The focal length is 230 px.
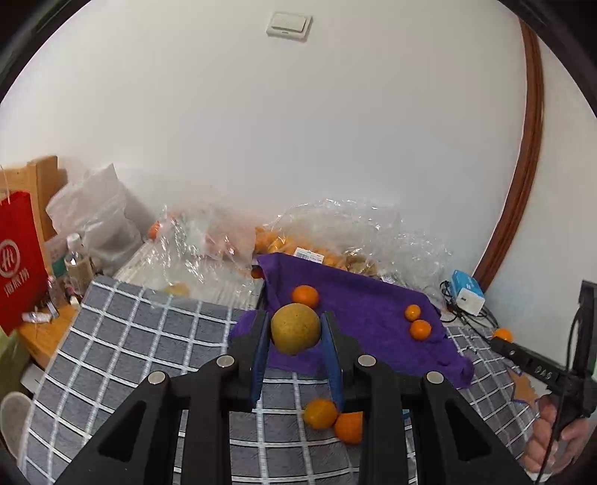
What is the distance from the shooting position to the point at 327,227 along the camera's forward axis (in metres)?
0.482

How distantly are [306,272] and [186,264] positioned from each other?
204 millimetres

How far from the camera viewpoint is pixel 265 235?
0.456 metres

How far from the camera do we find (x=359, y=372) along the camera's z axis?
7.3 cm

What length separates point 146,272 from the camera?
0.277 metres

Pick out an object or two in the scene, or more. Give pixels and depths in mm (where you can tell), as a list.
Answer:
- purple towel (355, 305): 389 mm
- red paper bag (18, 257)
- round yellow-brown pear (295, 328): 104 mm
- checked grey cloth (149, 335): 221 mm

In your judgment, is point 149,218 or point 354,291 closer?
point 354,291

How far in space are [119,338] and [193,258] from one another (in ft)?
0.553

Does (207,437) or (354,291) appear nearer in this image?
(207,437)

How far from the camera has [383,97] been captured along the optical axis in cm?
39.3

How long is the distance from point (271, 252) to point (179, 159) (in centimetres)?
30.4

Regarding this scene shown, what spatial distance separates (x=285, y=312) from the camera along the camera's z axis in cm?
10.9

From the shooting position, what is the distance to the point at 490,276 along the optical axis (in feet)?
1.873

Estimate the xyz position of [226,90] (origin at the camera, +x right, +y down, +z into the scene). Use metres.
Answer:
(-0.146, -0.359, 0.377)

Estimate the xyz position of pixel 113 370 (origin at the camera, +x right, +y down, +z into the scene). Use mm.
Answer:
(-192, 118, 165)

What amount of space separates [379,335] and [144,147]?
0.633 meters

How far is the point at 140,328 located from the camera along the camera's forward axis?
22.2 centimetres

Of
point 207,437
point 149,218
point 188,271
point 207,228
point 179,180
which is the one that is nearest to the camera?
point 207,437
